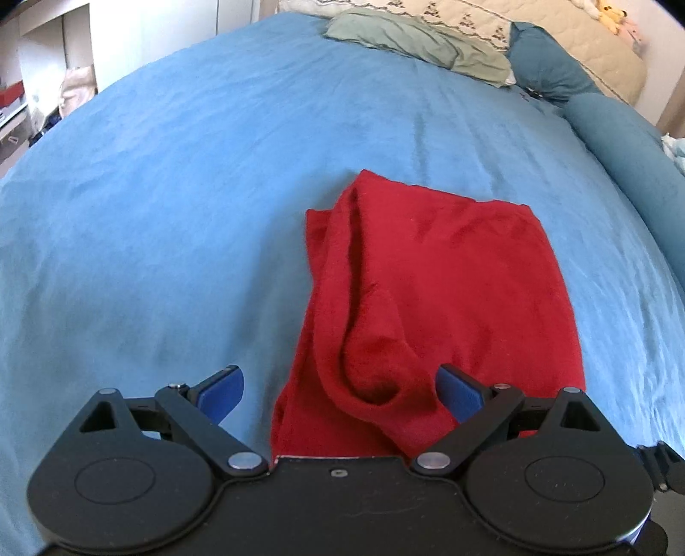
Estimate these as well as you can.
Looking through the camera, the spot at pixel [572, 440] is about 6 cm away.
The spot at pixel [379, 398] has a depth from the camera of 17 cm.
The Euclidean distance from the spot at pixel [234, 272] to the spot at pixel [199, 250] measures 4 cm.
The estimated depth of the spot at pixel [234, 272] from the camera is 22 cm.
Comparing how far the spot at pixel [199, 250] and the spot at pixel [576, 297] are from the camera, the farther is the spot at pixel [576, 297].
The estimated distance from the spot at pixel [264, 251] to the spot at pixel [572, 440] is 22 cm.
